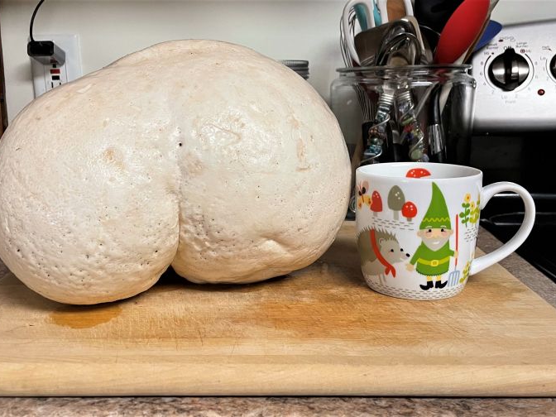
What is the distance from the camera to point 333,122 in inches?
26.4

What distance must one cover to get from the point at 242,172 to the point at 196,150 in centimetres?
5

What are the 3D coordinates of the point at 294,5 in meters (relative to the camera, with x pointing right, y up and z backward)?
(0.03, 0.43, -1.18)

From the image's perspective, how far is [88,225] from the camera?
538mm

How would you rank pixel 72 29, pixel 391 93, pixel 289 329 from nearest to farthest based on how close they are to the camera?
pixel 289 329 < pixel 391 93 < pixel 72 29

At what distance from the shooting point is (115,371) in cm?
46

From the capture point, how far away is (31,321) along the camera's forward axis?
559 mm

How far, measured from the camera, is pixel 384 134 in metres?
0.92

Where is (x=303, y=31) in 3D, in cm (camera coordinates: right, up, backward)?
(5, 38, -119)

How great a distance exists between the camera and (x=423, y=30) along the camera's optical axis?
976mm

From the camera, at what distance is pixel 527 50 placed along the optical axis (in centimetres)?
105

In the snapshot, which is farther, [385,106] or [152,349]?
[385,106]

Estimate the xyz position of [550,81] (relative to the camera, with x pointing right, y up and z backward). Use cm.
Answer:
(51, 24, -105)

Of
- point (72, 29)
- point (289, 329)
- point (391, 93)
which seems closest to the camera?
point (289, 329)

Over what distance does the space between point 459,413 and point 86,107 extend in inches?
17.8

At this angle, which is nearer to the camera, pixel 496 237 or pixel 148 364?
pixel 148 364

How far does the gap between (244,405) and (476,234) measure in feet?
1.16

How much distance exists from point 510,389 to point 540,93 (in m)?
0.76

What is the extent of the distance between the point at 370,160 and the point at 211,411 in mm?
589

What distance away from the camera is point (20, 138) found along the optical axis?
56 cm

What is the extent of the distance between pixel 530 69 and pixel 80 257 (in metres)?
0.89

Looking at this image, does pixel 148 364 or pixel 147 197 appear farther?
pixel 147 197

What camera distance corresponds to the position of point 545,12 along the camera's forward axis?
1.18 m
